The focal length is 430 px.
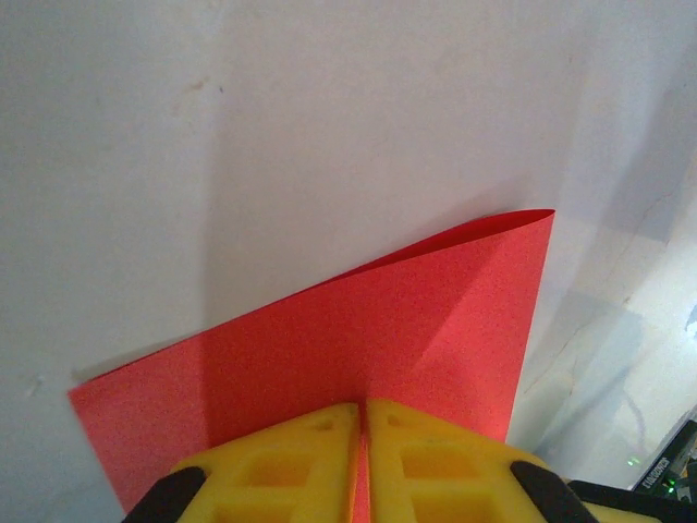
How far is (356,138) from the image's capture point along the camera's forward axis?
69 millimetres

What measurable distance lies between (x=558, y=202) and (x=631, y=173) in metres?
0.045

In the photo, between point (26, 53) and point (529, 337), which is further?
point (529, 337)

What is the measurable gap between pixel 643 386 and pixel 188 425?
0.926ft

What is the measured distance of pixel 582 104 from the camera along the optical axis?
10.7cm

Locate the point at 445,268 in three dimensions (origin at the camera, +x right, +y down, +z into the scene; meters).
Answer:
(0.021, 0.002, 0.091)

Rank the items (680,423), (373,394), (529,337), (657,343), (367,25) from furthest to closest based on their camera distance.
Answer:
(680,423), (657,343), (529,337), (373,394), (367,25)

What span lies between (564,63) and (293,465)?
10.2 cm

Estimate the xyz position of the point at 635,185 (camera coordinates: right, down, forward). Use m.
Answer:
(0.098, -0.026, 0.145)

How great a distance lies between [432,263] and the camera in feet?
0.289

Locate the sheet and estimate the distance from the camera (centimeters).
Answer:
(414, 316), 9.1 centimeters

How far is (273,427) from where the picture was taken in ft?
0.253

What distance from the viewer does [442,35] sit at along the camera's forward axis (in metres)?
0.073

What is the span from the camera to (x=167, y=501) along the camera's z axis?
0.057 meters

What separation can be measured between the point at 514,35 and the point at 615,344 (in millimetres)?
165

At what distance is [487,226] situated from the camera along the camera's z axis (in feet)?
0.316

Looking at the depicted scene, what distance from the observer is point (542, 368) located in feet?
0.490

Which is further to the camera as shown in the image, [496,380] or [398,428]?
[496,380]
